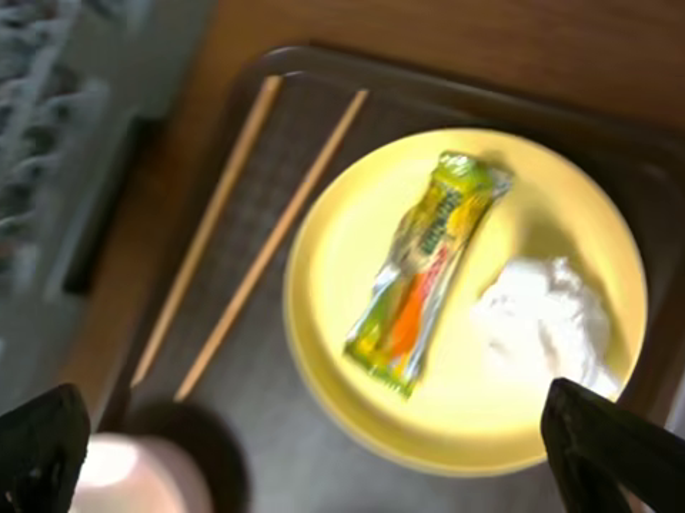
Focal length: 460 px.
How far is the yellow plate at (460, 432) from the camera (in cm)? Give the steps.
True span ≈ 18.8 cm
Opposite edges: (335, 418), (588, 178)
Span in pixels = √((588 - 335)² + (418 - 178)²) = 349 px
Depth = focal length · true span / span in pixels = 460 · 18.8 / 349 = 24.8 cm
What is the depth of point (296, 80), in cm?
32.1
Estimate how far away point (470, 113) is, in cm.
27.7
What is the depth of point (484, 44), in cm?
28.1
